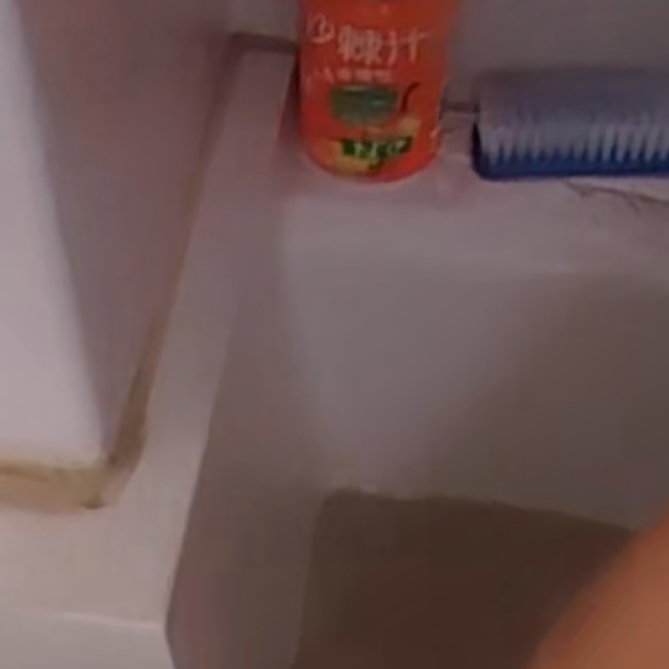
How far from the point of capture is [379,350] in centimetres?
60.9

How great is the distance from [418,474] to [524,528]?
0.06 meters

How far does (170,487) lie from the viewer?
42.7 cm

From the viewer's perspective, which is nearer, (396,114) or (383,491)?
(396,114)

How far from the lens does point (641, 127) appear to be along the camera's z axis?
0.53 metres

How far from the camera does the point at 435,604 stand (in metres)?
0.64

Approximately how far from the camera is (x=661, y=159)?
54.5cm

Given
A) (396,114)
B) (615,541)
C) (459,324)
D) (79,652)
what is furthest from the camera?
(615,541)

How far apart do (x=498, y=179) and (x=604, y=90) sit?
6.5 cm

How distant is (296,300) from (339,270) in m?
0.03

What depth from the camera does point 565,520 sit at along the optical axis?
0.66 meters

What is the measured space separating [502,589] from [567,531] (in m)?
0.05

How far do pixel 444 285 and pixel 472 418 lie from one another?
8.8cm

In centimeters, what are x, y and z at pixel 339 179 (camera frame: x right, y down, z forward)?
(0.2, -6.9, 55.2)

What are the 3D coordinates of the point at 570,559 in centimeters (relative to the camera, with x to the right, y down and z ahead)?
(12.2, 11.6, 65.9)

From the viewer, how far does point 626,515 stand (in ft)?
2.14

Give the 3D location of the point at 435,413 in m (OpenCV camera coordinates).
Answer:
(0.051, 0.040, 0.634)

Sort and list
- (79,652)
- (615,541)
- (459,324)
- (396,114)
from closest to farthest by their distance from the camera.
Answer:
(79,652), (396,114), (459,324), (615,541)

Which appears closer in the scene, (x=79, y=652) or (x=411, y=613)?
(x=79, y=652)

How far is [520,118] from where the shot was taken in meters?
0.55

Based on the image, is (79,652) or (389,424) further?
(389,424)

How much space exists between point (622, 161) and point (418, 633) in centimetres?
25.3

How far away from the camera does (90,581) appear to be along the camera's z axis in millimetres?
410
